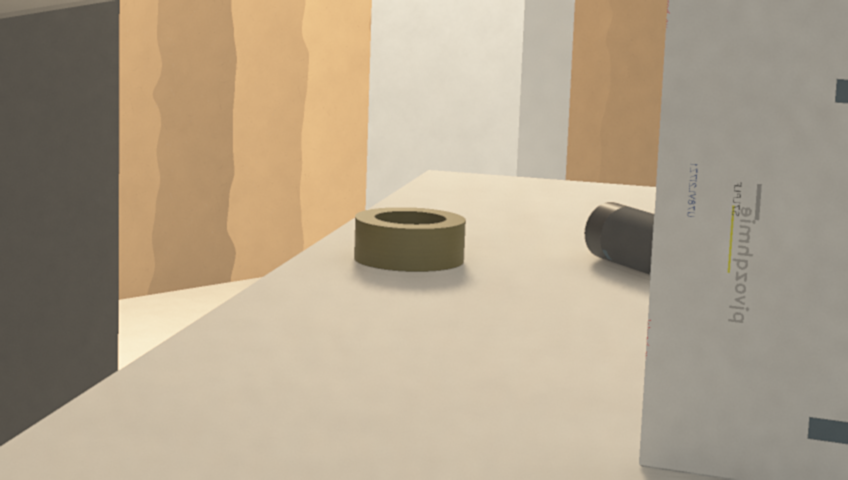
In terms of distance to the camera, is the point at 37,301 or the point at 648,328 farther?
the point at 37,301

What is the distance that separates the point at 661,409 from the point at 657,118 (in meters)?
4.282

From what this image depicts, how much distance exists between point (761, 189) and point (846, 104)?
33 millimetres

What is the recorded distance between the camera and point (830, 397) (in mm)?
522

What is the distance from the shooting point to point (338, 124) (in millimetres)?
4029

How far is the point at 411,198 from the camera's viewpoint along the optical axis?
0.966 meters

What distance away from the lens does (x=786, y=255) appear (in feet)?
1.704

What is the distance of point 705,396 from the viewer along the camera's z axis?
0.535m

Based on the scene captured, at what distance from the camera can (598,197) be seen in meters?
0.989

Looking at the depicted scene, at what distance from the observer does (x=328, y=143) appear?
4018mm

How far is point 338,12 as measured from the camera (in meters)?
3.974

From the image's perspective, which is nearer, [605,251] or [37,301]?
[605,251]

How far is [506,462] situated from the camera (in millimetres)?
546

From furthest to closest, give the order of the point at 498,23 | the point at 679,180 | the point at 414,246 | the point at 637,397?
1. the point at 498,23
2. the point at 414,246
3. the point at 637,397
4. the point at 679,180

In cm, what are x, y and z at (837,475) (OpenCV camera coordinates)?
(11.7, 6.7, 52.5)

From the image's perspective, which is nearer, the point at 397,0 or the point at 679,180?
the point at 679,180

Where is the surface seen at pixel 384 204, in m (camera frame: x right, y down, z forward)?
(-0.020, -0.018, 0.946)

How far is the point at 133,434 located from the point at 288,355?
104 millimetres

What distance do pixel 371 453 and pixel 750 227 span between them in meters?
0.130

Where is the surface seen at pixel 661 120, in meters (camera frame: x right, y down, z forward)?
(0.067, -0.034, 0.525)

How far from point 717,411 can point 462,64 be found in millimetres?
2027

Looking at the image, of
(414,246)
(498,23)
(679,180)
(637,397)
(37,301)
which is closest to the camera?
(679,180)

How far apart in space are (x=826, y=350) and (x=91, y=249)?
151.3cm
